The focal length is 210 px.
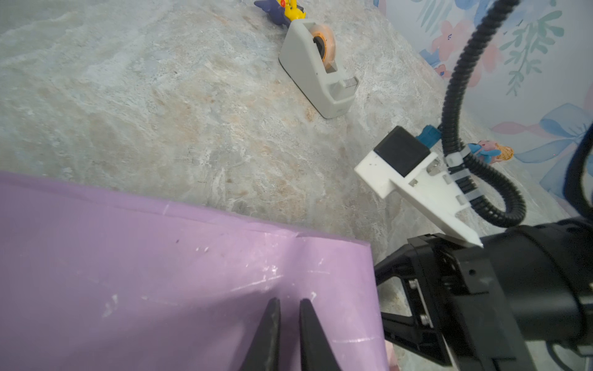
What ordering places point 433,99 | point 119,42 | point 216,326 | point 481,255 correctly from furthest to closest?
point 433,99 → point 119,42 → point 481,255 → point 216,326

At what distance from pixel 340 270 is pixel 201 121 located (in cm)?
19.7

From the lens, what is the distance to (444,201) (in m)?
0.147

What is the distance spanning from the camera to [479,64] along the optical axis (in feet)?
1.466

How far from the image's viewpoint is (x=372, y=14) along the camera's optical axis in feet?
1.575

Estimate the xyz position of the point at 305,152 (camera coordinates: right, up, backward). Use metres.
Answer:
(0.016, 0.041, -0.247)

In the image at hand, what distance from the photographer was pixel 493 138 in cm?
42.4

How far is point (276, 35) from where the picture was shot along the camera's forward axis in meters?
0.324

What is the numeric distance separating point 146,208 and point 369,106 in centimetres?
32.7

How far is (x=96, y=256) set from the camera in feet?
0.273

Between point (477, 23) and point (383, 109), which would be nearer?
point (383, 109)

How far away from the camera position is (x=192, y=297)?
3.32 inches

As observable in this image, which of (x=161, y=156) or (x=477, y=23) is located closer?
(x=161, y=156)

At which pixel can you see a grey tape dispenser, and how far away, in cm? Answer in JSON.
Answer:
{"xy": [315, 64], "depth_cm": 26.0}

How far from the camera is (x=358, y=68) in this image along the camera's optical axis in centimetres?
36.4

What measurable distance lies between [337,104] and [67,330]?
0.922 feet

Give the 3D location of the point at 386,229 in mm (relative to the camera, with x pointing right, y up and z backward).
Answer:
(109, -43, -238)

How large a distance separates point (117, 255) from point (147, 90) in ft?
0.631
